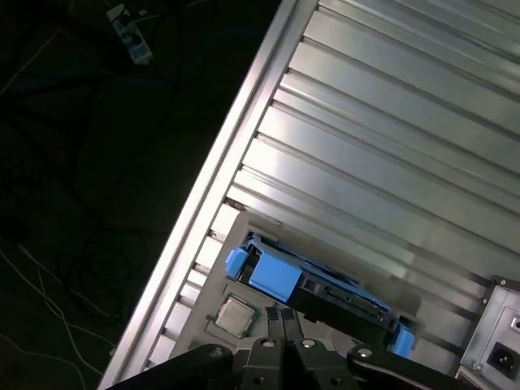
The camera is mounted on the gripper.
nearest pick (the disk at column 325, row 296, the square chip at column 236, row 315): the disk
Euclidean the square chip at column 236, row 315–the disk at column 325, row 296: 0.16m
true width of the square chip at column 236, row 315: 0.04m
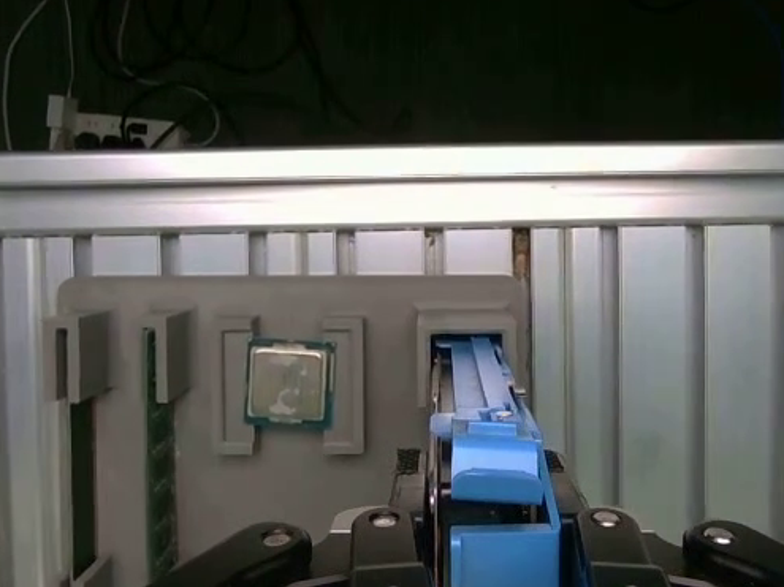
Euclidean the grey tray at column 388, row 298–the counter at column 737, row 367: 0.16m
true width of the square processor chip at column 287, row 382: 0.04m
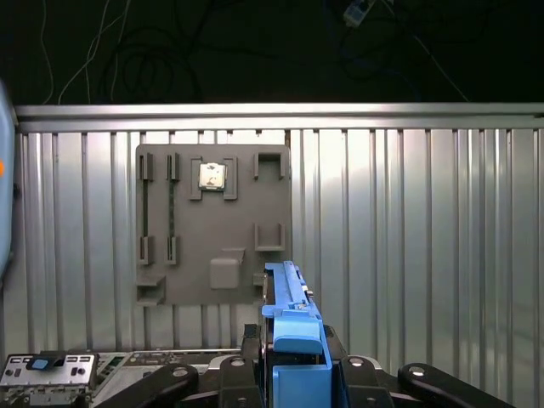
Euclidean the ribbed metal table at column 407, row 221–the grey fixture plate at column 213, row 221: 0.27m
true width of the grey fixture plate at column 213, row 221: 0.21m
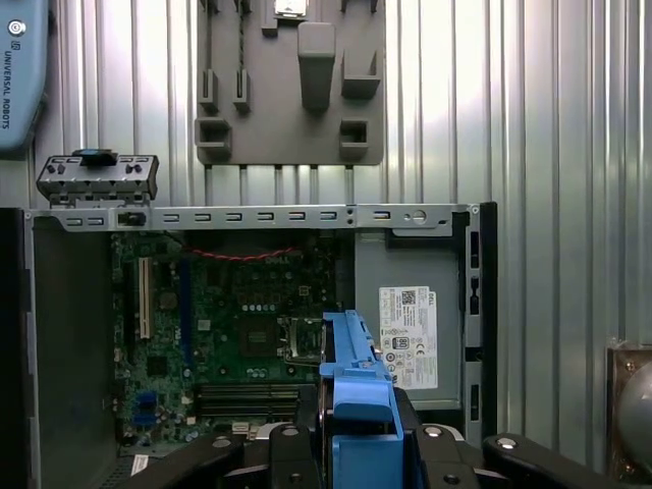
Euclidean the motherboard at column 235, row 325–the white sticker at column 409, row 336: 0.21m
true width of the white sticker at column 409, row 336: 0.04m
